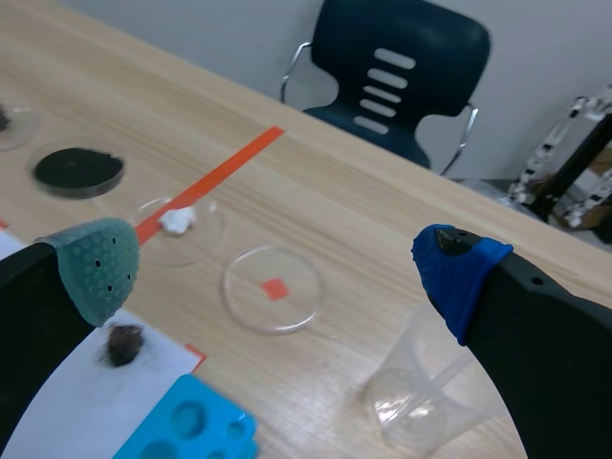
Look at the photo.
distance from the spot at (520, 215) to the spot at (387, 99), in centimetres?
Roughly 68.1 centimetres in a straight line.

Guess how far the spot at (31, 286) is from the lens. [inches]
Looks like 3.1 inches.

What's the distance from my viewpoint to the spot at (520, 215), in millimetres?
506 millimetres.

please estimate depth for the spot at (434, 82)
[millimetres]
It's 983 millimetres away.

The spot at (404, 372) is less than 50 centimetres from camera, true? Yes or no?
Yes.

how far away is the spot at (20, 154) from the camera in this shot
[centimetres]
The spot at (20, 154) sits about 38.8 centimetres away.

